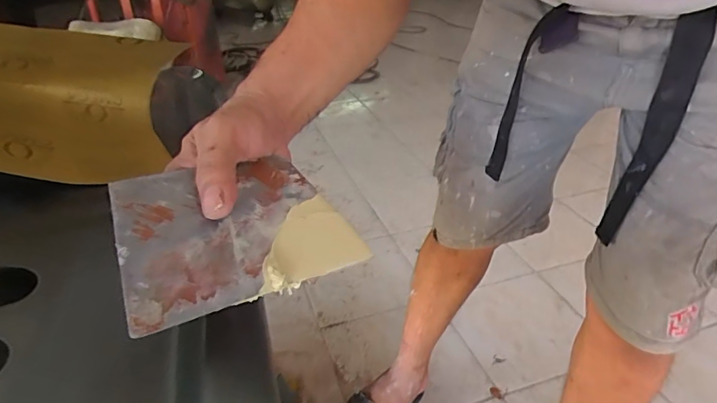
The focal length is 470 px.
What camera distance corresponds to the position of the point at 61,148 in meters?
0.411

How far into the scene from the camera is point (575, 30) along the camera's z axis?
0.488 metres

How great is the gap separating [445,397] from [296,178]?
77.4cm

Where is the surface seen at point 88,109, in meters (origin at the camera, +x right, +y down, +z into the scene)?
(-0.267, -0.091, 0.470)

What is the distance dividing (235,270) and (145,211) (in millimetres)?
61

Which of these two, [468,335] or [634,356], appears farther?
[468,335]

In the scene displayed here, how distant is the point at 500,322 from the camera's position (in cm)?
111.8

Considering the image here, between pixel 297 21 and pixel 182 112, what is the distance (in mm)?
249

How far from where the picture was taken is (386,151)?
2.013 m

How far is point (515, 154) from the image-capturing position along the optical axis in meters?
0.604

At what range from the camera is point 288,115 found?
371 millimetres

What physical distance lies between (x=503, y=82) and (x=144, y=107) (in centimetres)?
41.0

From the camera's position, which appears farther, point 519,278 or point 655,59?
point 519,278

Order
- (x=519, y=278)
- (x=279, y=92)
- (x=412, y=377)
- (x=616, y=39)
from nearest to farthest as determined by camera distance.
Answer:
(x=279, y=92), (x=616, y=39), (x=412, y=377), (x=519, y=278)

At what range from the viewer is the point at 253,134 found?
0.310 meters

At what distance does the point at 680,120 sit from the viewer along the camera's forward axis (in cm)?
44.9

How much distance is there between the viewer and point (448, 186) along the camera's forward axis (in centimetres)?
66.2

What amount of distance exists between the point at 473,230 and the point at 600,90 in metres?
0.242

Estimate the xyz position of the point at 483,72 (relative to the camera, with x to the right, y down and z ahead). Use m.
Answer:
(0.157, -0.161, 0.592)

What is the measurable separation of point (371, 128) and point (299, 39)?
1.657 metres

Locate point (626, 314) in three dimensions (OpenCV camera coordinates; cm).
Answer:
(28.0, 11.8, 49.6)

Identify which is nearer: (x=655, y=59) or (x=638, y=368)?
(x=655, y=59)

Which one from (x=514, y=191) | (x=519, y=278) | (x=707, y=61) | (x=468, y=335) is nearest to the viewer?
(x=707, y=61)
